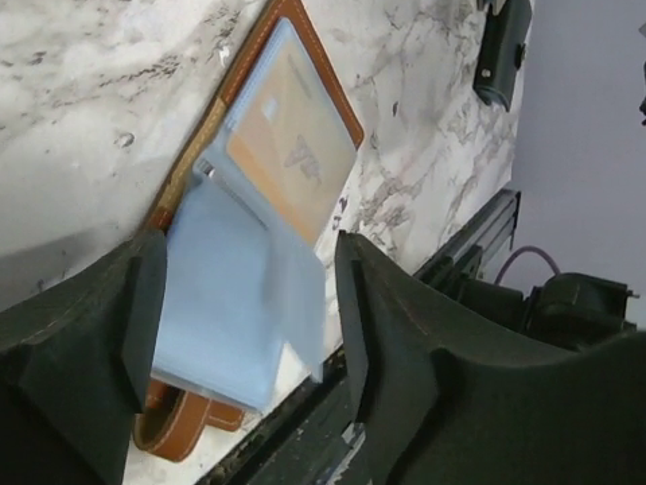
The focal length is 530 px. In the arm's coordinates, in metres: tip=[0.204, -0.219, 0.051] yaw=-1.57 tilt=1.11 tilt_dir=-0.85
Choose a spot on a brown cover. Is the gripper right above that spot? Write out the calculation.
Brown cover: at (175, 419)
Spot straight below the gripper: (155, 221)
Offset right in the image: about -0.004 m
Offset up in the image: about -0.069 m
Image right, in the arm's axes = (cos(yaw), sin(yaw)) = (cos(-1.57), sin(-1.57)) = (0.001, -1.000)
Image up, in the arm's axes = (-sin(yaw), cos(yaw)) = (1.000, 0.001)
Move = offset right * image right + offset up * image up = -0.004 * (0.001, -1.000) + (-0.069) * (1.000, 0.001) = (-0.069, 0.004) m
Target = tip + move = (0.204, -0.219) + (-0.069, 0.004) = (0.135, -0.215) m
Length of the move = sqrt((-0.069)^2 + 0.004^2) = 0.069 m
Lined up (within 0.02 m)? 0.069 >= 0.02, so no
